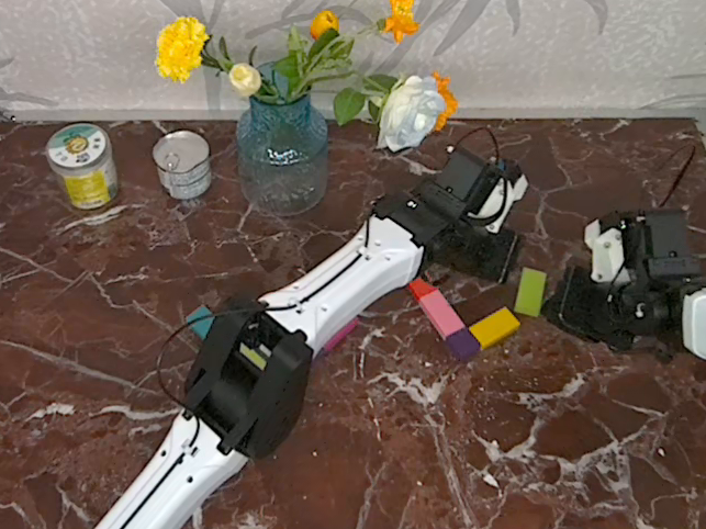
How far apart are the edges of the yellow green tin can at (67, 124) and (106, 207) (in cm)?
12.4
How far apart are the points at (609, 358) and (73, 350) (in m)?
0.650
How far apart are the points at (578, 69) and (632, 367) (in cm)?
46.6
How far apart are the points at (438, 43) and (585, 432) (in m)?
0.570
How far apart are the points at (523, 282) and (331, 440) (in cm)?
32.0
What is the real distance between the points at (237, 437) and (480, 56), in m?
0.720
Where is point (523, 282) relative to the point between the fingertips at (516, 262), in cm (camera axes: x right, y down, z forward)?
0.7, 2.5, -0.4
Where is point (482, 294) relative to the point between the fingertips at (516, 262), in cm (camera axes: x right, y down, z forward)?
-4.4, 4.1, 0.0
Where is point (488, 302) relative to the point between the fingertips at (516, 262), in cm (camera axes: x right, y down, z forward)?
-3.8, 5.0, -0.7
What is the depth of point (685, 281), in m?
0.729
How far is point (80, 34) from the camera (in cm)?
115.8
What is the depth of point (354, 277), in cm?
75.0
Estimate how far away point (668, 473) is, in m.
0.888
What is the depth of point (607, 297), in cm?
83.9
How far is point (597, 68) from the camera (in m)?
1.219
